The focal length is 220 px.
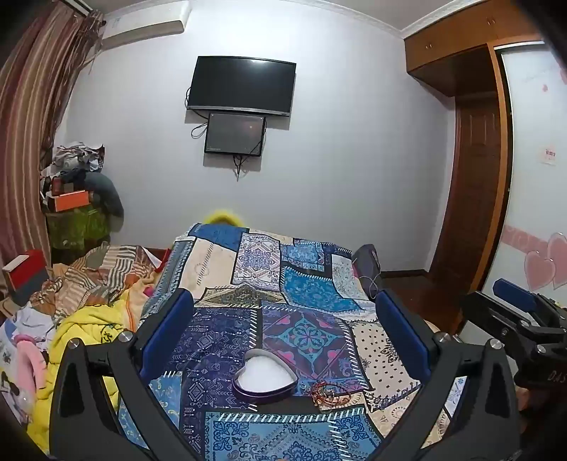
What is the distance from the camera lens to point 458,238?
1.61 metres

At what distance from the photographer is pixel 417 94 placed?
1495 mm

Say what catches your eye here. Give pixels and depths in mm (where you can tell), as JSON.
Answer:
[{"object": "heart-shaped tin box", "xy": [265, 378], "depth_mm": 281}, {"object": "patchwork bedspread", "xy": [301, 284], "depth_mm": 781}, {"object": "yellow cloth", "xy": [89, 330]}]

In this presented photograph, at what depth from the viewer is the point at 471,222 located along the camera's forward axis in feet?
4.77

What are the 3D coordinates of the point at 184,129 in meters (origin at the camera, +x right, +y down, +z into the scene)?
(-0.724, -0.713, 1.342)

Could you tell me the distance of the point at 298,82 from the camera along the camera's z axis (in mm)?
1363

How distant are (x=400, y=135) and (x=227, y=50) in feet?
5.23

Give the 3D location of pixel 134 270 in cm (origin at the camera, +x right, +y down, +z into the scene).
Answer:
(-70.2, 19.7, 82.7)

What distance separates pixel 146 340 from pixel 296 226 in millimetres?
1634

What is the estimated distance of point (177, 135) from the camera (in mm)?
1345

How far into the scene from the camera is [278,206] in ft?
5.32

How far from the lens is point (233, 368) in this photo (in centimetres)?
30.7

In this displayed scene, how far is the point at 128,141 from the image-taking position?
4.165 ft

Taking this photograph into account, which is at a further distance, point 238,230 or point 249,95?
point 249,95

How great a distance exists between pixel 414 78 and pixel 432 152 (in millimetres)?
768

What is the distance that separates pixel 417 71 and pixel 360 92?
2.324 feet

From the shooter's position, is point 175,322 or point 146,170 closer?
point 175,322

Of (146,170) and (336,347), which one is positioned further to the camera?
(146,170)
